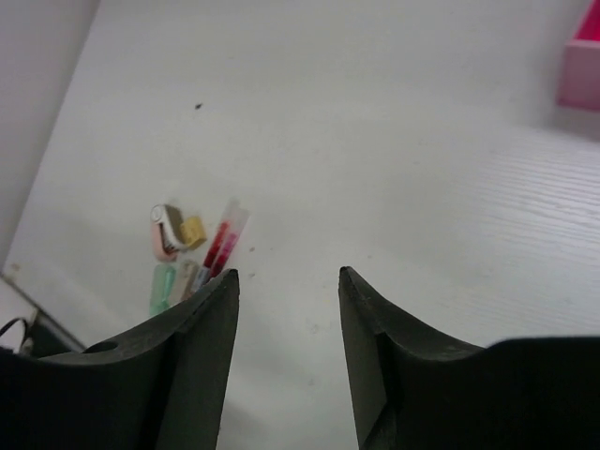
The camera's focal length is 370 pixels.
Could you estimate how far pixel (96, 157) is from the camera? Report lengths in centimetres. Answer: 57.9 cm
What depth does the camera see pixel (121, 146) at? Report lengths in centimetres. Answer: 54.8 cm
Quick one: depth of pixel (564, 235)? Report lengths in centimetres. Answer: 25.6 cm
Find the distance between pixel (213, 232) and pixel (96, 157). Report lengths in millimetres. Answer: 295 mm
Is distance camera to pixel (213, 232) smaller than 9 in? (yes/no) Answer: no
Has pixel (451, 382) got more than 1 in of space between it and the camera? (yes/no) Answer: yes
